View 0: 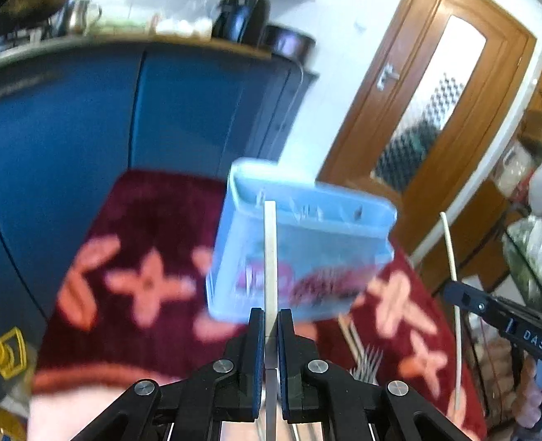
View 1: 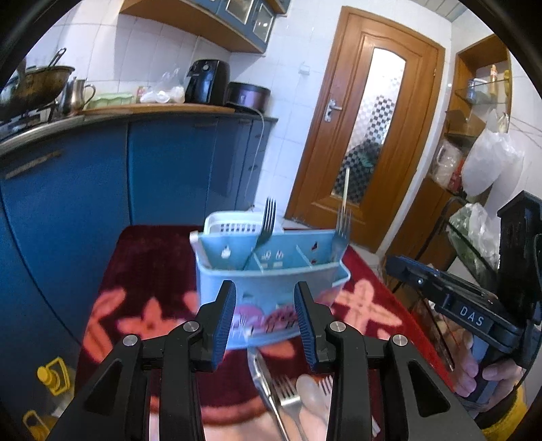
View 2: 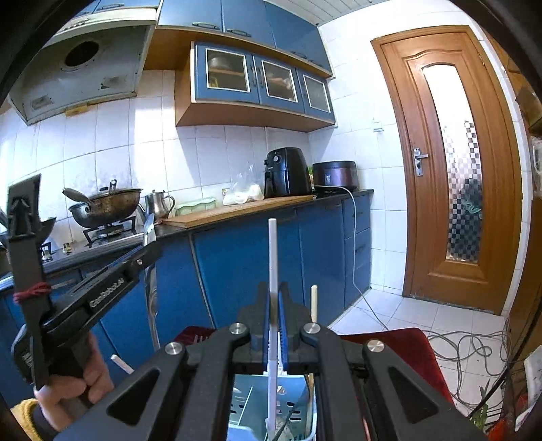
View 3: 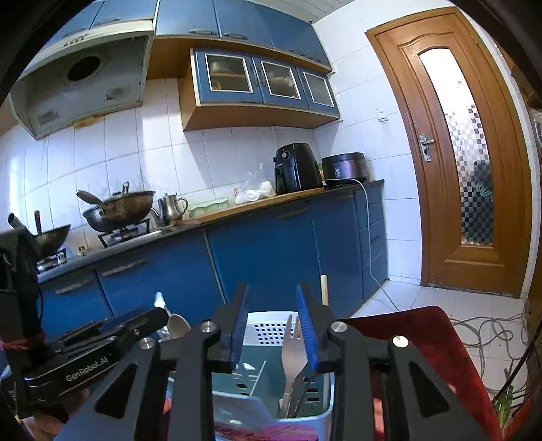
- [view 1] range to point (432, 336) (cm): 35.1
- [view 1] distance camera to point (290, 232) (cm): 25.3
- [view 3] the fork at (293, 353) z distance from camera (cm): 15.9
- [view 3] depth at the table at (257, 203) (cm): 73.3
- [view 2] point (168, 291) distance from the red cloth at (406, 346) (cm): 65.2
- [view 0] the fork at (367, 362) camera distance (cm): 24.9
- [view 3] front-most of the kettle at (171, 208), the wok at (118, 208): wok
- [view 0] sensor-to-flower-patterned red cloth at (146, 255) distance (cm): 28.2
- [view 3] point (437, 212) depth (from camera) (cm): 102.6
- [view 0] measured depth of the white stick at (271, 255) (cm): 12.6
